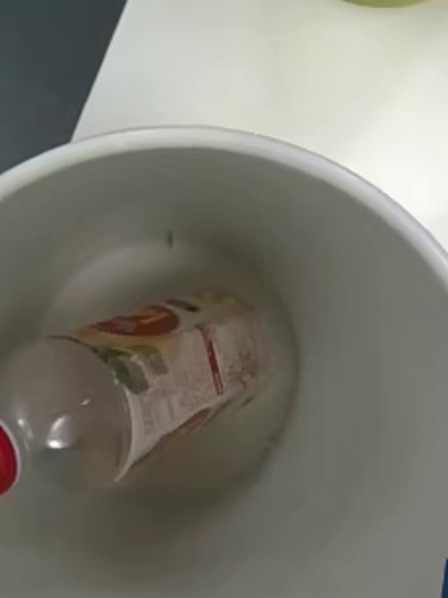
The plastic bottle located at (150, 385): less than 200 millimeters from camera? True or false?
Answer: False
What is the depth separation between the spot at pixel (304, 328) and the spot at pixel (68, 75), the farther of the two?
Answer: 730 millimeters
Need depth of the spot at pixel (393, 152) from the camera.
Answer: 469 millimeters
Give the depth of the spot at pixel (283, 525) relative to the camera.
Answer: 387 millimeters
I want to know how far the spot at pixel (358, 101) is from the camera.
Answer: 466 millimeters
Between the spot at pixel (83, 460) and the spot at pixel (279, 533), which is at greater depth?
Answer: The spot at pixel (279, 533)
